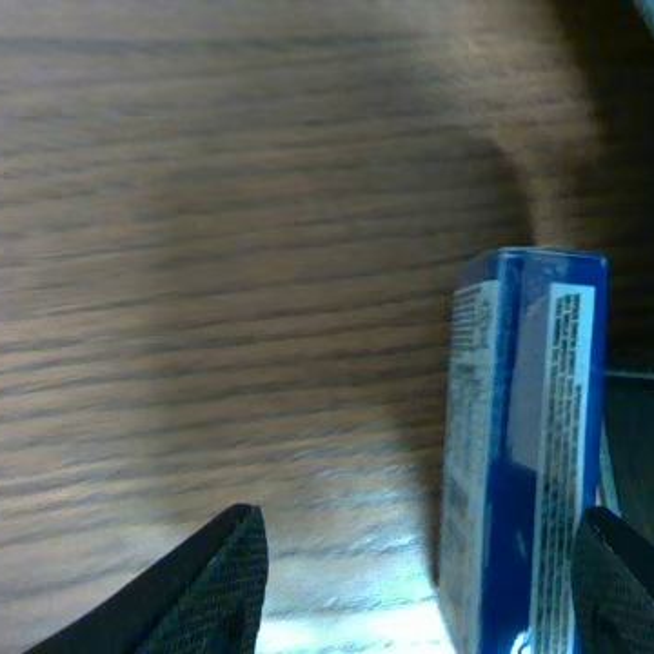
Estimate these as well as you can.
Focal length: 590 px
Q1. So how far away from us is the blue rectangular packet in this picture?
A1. I'd estimate 100 millimeters.

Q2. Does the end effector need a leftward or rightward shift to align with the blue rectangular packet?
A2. Right, I think.

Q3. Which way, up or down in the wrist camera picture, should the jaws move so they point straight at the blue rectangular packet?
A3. Up, in the image.

